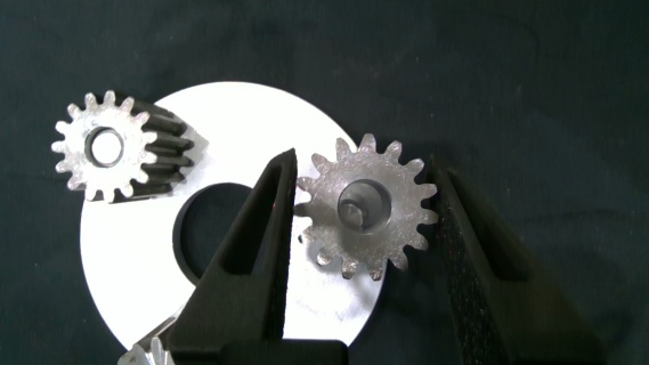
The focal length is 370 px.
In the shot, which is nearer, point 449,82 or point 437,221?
point 437,221

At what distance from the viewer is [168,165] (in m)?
0.152

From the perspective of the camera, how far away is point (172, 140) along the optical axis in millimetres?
148

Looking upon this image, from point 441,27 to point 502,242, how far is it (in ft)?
0.361

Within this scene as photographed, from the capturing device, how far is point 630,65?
0.154m

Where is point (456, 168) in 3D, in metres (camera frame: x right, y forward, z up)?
(0.058, 0.161, 0.006)

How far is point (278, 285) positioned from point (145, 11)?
154 millimetres

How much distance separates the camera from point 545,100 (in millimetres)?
157

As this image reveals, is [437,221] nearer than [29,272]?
Yes

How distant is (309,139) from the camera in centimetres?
15.9

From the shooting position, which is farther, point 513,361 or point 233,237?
point 233,237

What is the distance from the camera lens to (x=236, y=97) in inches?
6.34

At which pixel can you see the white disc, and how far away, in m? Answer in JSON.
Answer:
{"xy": [123, 281], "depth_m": 0.167}

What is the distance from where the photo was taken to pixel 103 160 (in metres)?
0.139

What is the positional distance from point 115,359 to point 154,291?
0.144ft

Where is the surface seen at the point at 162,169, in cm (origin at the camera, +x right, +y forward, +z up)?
(-6.6, 15.0, 0.5)

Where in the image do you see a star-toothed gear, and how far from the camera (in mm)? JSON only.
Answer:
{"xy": [364, 210], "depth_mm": 124}

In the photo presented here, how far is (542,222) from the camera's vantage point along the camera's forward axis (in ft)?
0.524

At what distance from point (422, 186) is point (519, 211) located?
0.245 feet
